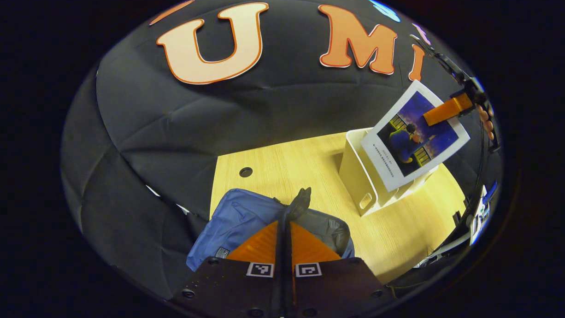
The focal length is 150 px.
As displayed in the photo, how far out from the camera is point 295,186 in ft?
1.734

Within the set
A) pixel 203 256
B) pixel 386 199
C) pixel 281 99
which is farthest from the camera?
pixel 281 99

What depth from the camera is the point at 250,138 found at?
0.630 meters

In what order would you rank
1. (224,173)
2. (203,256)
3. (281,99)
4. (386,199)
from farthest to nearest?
(224,173) → (281,99) → (386,199) → (203,256)

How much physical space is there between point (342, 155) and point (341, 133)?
0.557 ft

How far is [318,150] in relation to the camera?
0.647 metres

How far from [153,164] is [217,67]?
1.675 ft

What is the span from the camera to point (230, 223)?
31.9 centimetres

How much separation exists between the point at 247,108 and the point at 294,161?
307 mm

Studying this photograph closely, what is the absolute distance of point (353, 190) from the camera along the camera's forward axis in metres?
0.448

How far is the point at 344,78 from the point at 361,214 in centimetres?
53.1

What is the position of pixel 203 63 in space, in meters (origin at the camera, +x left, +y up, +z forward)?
(0.221, 0.308, 0.287)

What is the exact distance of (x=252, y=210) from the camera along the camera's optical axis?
0.344 m

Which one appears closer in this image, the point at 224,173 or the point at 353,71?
the point at 353,71

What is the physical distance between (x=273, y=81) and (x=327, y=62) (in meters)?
0.188

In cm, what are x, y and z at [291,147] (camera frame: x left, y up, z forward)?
(-3.9, 5.9, 67.6)

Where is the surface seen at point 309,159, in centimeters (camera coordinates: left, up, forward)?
(-11.6, -0.1, 61.5)

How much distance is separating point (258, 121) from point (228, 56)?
1.007 ft

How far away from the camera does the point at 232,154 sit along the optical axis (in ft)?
2.244

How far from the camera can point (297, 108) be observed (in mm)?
523

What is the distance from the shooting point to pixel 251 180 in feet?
1.858

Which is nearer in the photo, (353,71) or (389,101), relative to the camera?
(353,71)

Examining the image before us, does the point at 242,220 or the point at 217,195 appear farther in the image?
the point at 217,195
